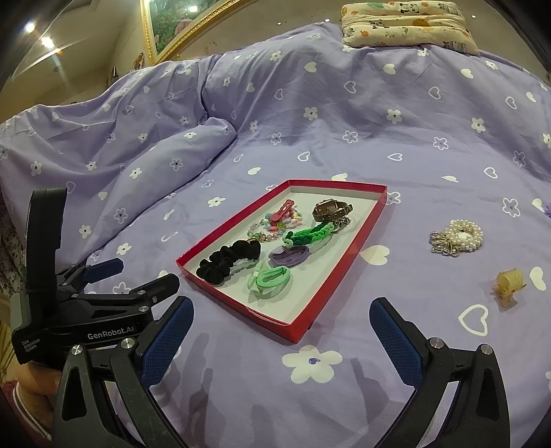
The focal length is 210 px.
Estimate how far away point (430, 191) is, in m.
0.298
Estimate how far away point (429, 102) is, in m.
0.367
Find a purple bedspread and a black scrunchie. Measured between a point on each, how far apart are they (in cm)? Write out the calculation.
Purple bedspread: pixel (155, 161), depth ≈ 57.2 cm
Black scrunchie: pixel (213, 270), depth ≈ 25.7 cm
Difference in the image plane ≈ 42.8 cm
Depth difference = 57.2 − 25.7 = 31.5 cm
Straight-line distance = √(difference in the image plane² + depth difference²) = √(42.8² + 31.5²) = 53.1 cm
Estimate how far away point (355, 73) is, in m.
0.427
